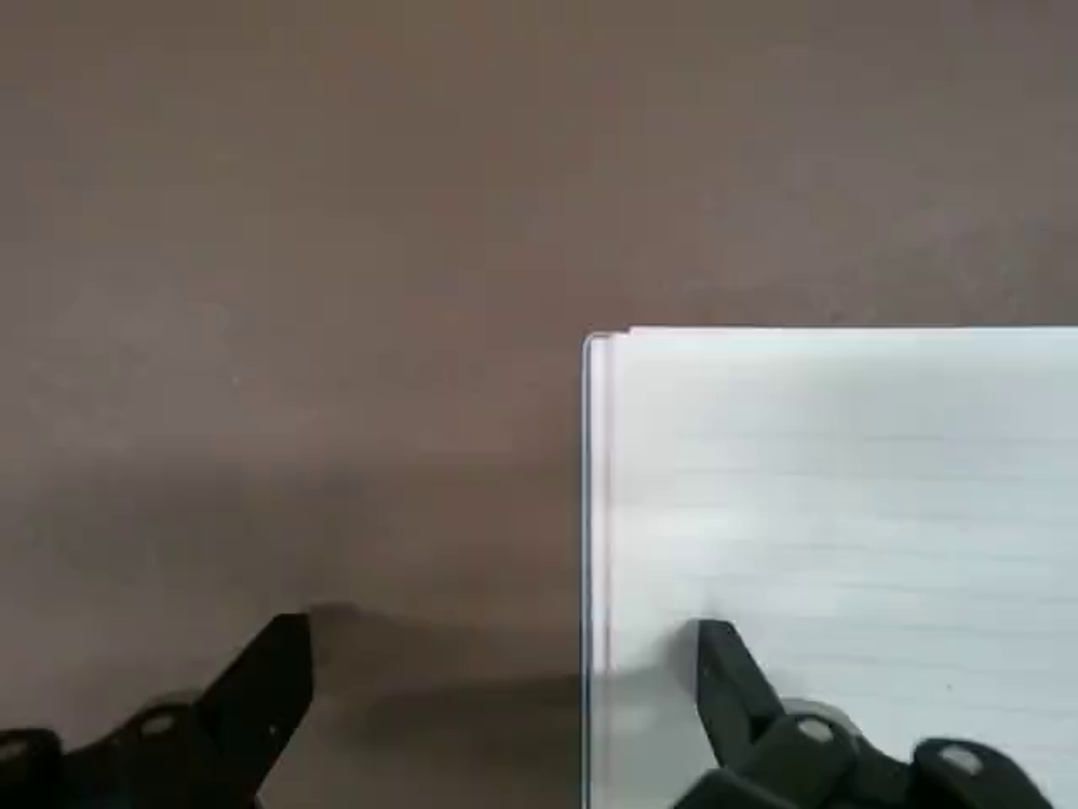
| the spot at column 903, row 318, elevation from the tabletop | 0 cm |
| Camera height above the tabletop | 15 cm |
